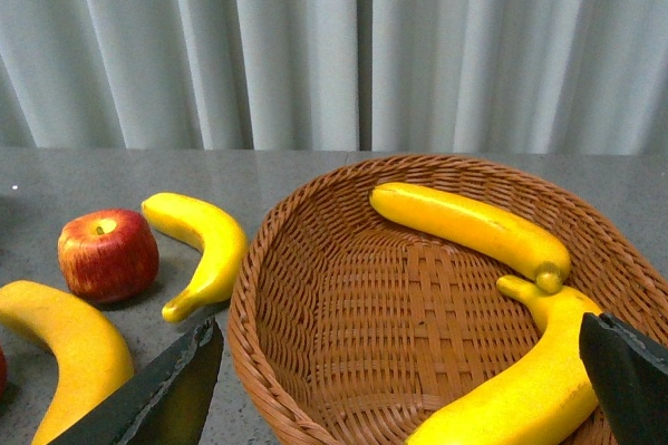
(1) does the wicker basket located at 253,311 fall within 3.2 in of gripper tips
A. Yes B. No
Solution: B.
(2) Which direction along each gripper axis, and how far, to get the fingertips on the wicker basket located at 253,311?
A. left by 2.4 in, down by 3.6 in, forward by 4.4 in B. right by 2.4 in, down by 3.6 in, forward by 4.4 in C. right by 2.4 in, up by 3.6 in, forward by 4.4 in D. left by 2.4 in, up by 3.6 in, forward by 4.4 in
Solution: A.
